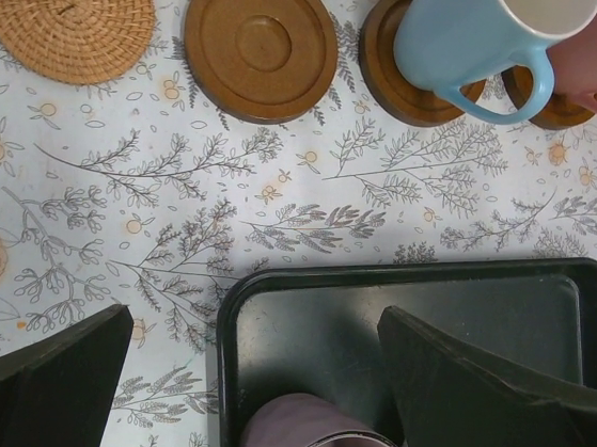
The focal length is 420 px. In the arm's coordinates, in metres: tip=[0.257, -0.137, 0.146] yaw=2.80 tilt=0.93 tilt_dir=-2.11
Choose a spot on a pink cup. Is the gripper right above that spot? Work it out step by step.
Pink cup: at (305, 429)
Spot straight below the gripper: (204, 294)
Offset right in the picture ≈ 0.048 m
Offset up in the picture ≈ -0.071 m
Picture right, in the arm's axes = (cos(yaw), sin(yaw)) = (cos(2.80), sin(2.80)) = (-0.942, 0.335)
Picture up, in the arm's axes = (-sin(yaw), cos(yaw)) = (-0.335, -0.942)
Move = offset right × picture right + offset up × picture up = 0.048 × (-0.942, 0.335) + (-0.071) × (-0.335, -0.942) = (-0.021, 0.083) m
Goal = tip + move = (0.257, -0.137) + (-0.021, 0.083) = (0.236, -0.054) m
Distance to move = √((-0.021)² + 0.083²) = 0.086 m
Lined up (within 0.02 m)? 0.086 ≥ 0.02, so no
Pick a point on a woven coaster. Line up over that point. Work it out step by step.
Woven coaster: at (75, 42)
Spot straight below the gripper: (204, 294)
Offset right in the picture ≈ -0.083 m
Offset up in the picture ≈ 0.158 m
Picture right, in the arm's axes = (cos(yaw), sin(yaw)) = (cos(2.80), sin(2.80)) = (-0.942, 0.335)
Picture up, in the arm's axes = (-sin(yaw), cos(yaw)) = (-0.335, -0.942)
Move = offset right × picture right + offset up × picture up = -0.083 × (-0.942, 0.335) + 0.158 × (-0.335, -0.942) = (0.025, -0.177) m
Goal = tip + move = (0.257, -0.137) + (0.025, -0.177) = (0.282, -0.314) m
Distance to move = √(0.025² + (-0.177)²) = 0.179 m
Lined up to begin with (within 0.02 m)? 0.179 ≥ 0.02, so no
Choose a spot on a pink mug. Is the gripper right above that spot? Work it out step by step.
Pink mug: at (576, 58)
Spot straight below the gripper: (204, 294)
Offset right in the picture ≈ 0.272 m
Offset up in the picture ≈ 0.177 m
Picture right, in the arm's axes = (cos(yaw), sin(yaw)) = (cos(2.80), sin(2.80)) = (-0.942, 0.335)
Picture up, in the arm's axes = (-sin(yaw), cos(yaw)) = (-0.335, -0.942)
Move = offset right × picture right + offset up × picture up = 0.272 × (-0.942, 0.335) + 0.177 × (-0.335, -0.942) = (-0.316, -0.076) m
Goal = tip + move = (0.257, -0.137) + (-0.316, -0.076) = (-0.059, -0.213) m
Distance to move = √((-0.316)² + (-0.076)²) = 0.325 m
Lined up (within 0.02 m)? 0.325 ≥ 0.02, so no
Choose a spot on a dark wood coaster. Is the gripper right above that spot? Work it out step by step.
Dark wood coaster: at (263, 56)
Spot straight below the gripper: (204, 294)
Offset right in the picture ≈ 0.039 m
Offset up in the picture ≈ 0.167 m
Picture right, in the arm's axes = (cos(yaw), sin(yaw)) = (cos(2.80), sin(2.80)) = (-0.942, 0.335)
Picture up, in the arm's axes = (-sin(yaw), cos(yaw)) = (-0.335, -0.942)
Move = offset right × picture right + offset up × picture up = 0.039 × (-0.942, 0.335) + 0.167 × (-0.335, -0.942) = (-0.093, -0.144) m
Goal = tip + move = (0.257, -0.137) + (-0.093, -0.144) = (0.164, -0.281) m
Distance to move = √((-0.093)² + (-0.144)²) = 0.171 m
Lined up (within 0.02 m)? 0.171 ≥ 0.02, so no
